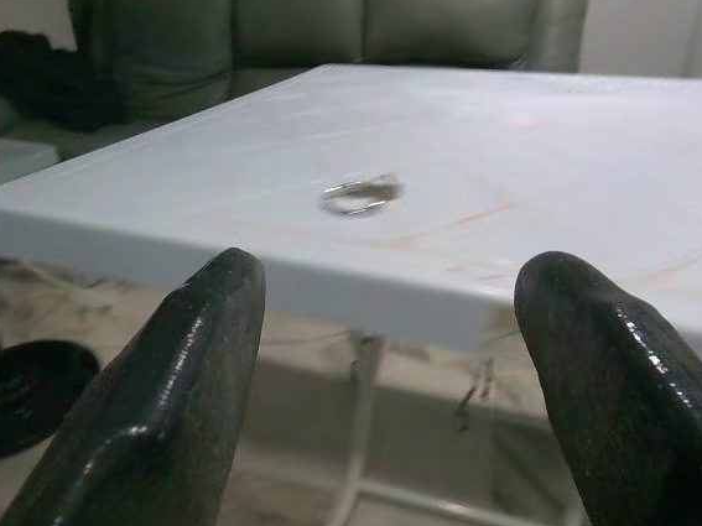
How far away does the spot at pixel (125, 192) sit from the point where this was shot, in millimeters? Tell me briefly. 370 mm.
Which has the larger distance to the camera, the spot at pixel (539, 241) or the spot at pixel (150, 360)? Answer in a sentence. The farther one is the spot at pixel (539, 241).
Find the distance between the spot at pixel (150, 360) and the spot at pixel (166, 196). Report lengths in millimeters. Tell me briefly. Around 324 mm.
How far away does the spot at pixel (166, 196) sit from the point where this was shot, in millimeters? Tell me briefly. 362 mm.
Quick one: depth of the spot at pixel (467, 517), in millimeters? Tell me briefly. Roughly 910 mm.
